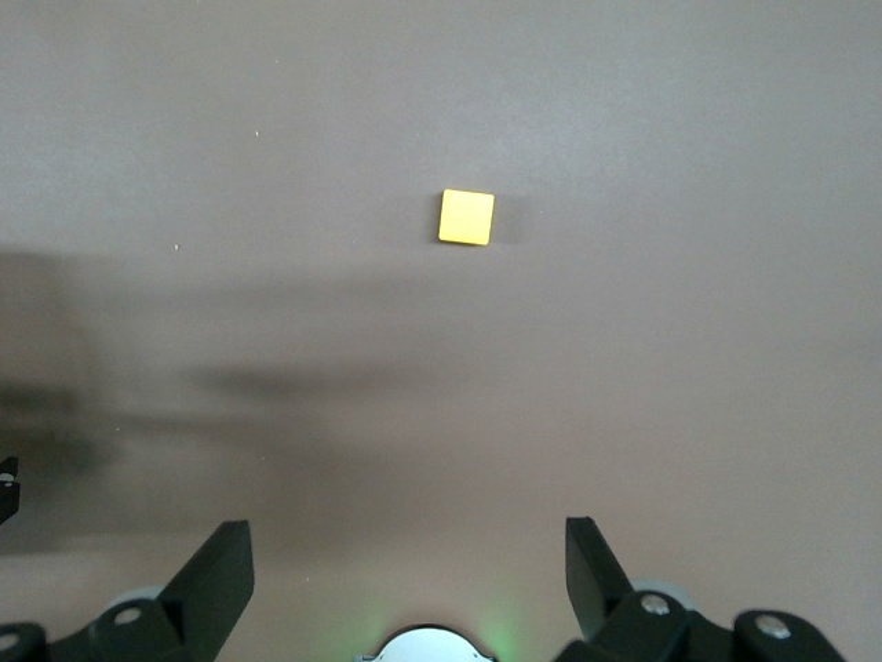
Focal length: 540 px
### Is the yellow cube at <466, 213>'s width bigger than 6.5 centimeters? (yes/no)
no

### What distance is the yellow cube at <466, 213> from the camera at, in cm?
roughly 53.5 centimeters

